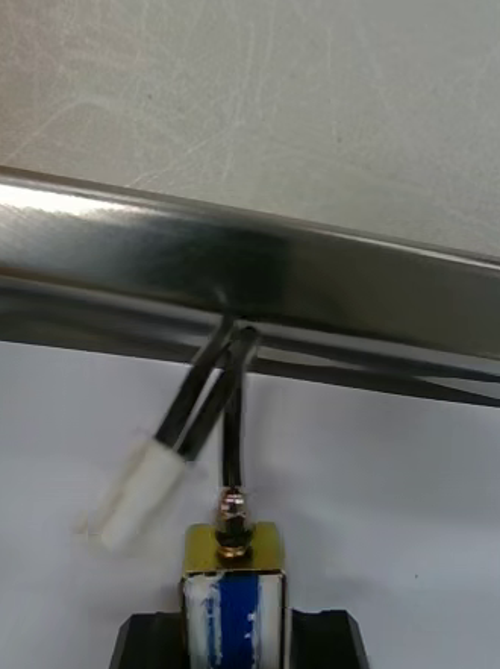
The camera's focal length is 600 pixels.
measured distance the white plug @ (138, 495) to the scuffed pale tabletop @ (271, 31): 8.0 centimeters
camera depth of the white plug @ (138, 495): 10.3 centimeters
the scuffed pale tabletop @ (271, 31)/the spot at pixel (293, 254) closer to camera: the spot at pixel (293, 254)
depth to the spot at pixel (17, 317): 9.5 centimeters
